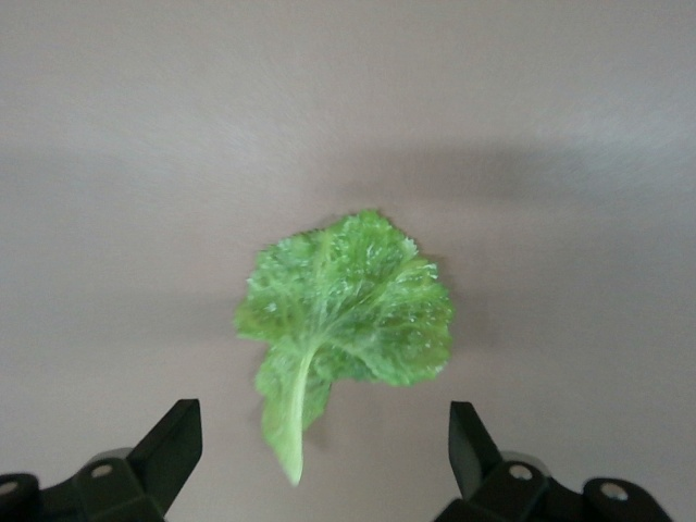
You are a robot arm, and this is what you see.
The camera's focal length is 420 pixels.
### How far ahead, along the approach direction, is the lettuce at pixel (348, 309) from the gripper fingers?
Projected onto the approach axis, the distance from the fingertips to the lettuce at pixel (348, 309) comes to 0.091 meters.

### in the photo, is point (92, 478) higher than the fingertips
No.

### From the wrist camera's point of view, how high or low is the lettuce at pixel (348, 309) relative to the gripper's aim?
In the gripper frame, the vertical correction needed to align with the lettuce at pixel (348, 309) is 0.028 meters up.

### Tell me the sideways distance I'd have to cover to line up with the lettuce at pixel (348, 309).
To line the gripper up with the lettuce at pixel (348, 309), it needs to move 0.008 meters to the right.

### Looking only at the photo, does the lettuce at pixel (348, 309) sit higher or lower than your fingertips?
In the photo, the lettuce at pixel (348, 309) appears higher than the fingertips.

